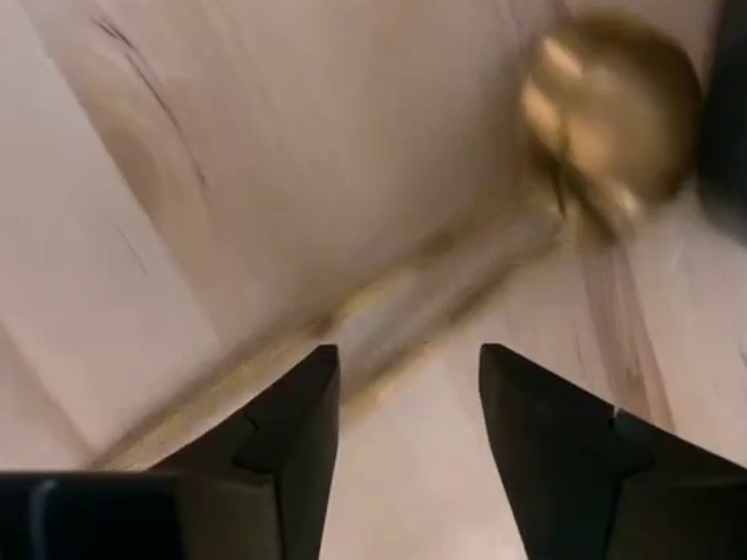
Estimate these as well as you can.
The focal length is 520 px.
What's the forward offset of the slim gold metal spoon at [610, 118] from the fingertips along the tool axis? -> Moving straight along its axis, the tool tip reaches the level of the slim gold metal spoon at [610, 118] after 1.3 centimetres.
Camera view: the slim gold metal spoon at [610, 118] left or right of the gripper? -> The side of the gripper that the slim gold metal spoon at [610, 118] is on is the right.
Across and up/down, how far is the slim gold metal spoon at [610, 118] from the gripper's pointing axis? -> In the gripper frame, pointing the fingers straight at the slim gold metal spoon at [610, 118] calls for a shift of 3.8 centimetres to the right and 4.8 centimetres up.
